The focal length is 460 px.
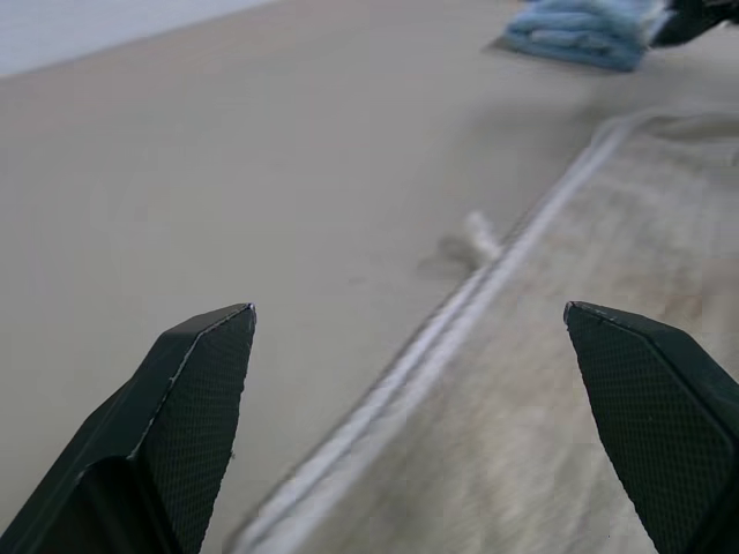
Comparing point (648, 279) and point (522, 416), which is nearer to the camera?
point (522, 416)

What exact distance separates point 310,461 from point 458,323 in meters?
0.09

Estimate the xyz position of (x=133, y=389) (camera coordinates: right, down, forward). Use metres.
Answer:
(-0.035, 0.016, 0.065)

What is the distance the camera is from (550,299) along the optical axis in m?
0.22

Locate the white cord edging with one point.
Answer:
(463, 329)

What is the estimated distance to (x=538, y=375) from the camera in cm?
18.7

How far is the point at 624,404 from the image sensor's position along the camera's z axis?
81 millimetres

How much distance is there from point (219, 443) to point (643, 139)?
389 mm

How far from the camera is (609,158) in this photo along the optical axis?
329 mm

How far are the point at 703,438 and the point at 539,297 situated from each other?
0.16 m

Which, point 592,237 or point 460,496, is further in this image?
point 592,237

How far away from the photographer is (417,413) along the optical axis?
0.17m

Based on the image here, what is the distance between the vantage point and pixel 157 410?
6.1 cm

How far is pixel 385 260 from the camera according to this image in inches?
9.96

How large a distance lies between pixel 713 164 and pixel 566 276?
193 mm

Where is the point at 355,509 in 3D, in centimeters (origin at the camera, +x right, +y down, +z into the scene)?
(-0.7, 7.7, 15.1)

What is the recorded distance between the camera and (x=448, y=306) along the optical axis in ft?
0.72

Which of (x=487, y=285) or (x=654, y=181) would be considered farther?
(x=654, y=181)
